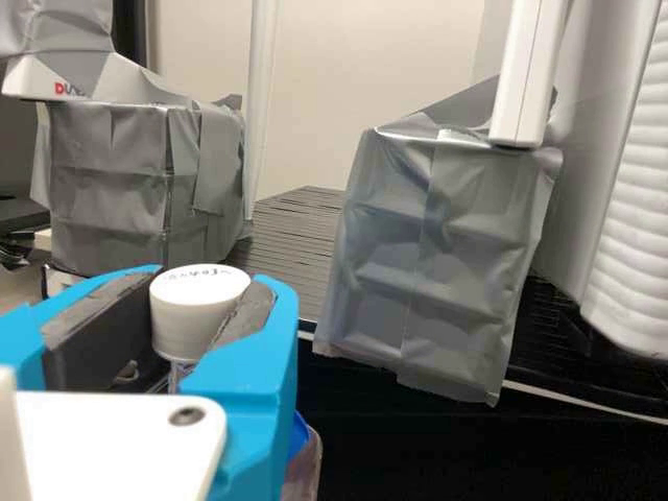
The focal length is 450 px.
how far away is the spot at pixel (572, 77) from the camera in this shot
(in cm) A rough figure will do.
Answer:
24 centimeters
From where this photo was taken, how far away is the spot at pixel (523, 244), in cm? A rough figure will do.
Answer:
19 centimeters
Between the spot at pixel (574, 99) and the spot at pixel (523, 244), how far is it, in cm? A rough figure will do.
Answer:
10 centimeters
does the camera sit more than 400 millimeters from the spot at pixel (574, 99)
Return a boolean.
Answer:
False
